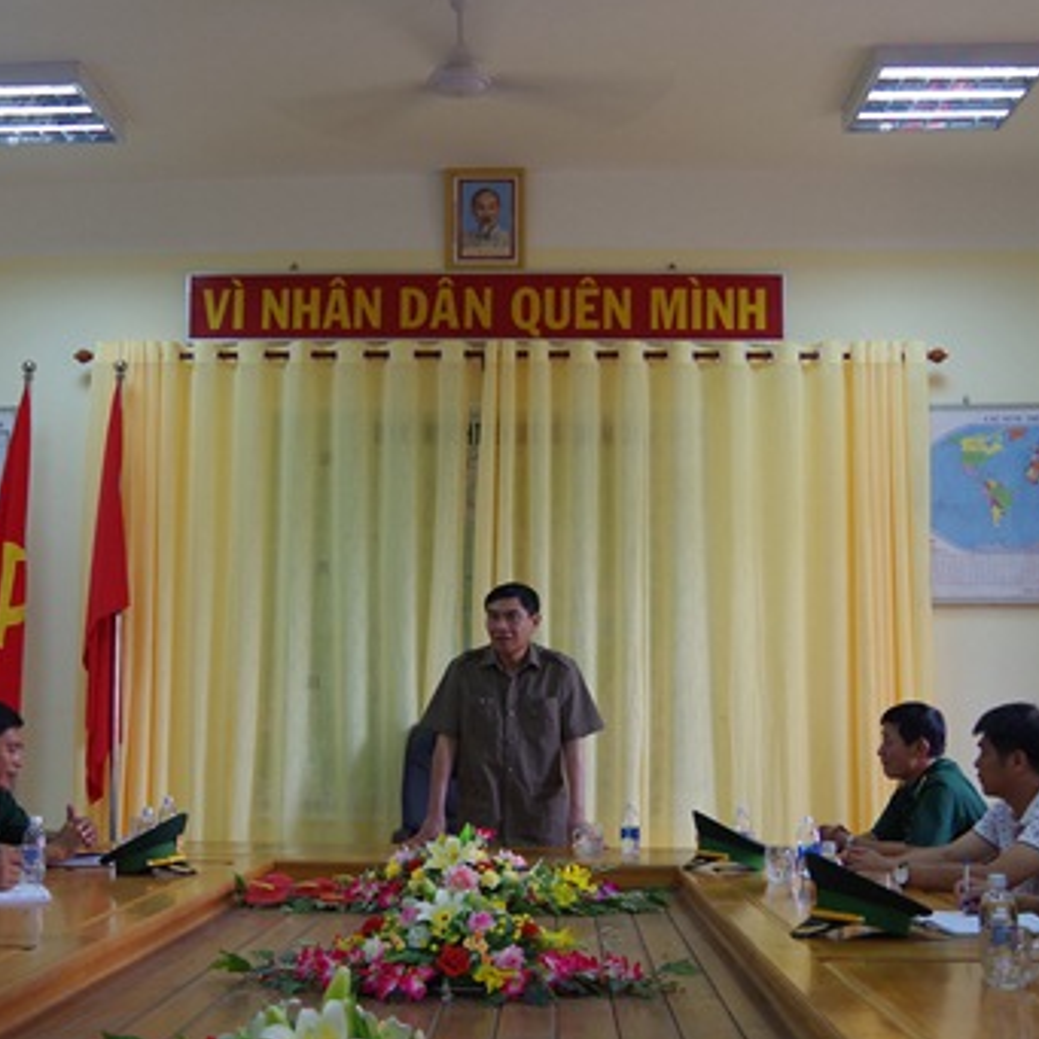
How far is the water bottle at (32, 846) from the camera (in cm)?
370.5
